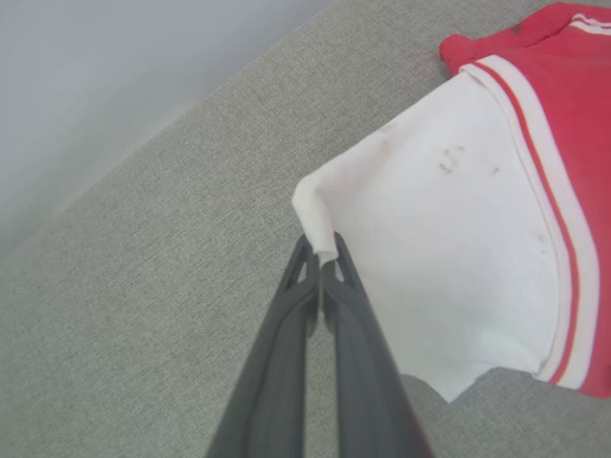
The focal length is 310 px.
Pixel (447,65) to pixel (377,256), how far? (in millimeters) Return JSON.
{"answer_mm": 134}
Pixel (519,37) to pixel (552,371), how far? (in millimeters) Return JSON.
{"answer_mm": 188}
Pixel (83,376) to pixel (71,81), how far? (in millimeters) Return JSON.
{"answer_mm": 302}
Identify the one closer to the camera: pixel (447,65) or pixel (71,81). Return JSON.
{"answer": "pixel (447,65)"}
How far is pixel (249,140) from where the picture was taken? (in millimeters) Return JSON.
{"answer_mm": 209}
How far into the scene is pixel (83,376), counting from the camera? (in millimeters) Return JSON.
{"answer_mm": 202}
